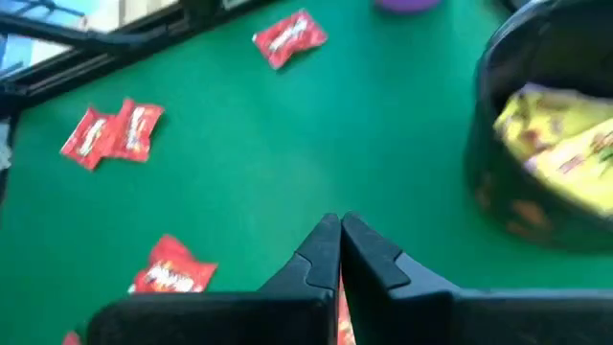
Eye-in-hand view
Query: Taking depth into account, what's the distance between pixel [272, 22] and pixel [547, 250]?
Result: 43.5cm
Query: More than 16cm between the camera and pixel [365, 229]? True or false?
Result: false
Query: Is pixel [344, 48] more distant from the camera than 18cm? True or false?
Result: true
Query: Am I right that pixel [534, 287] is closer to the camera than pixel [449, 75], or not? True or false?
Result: true
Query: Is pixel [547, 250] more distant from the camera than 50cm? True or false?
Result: false
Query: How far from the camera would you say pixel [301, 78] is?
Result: 40.6cm
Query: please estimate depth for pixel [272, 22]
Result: 46.0cm
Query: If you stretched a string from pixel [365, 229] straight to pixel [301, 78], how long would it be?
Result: 34.6cm
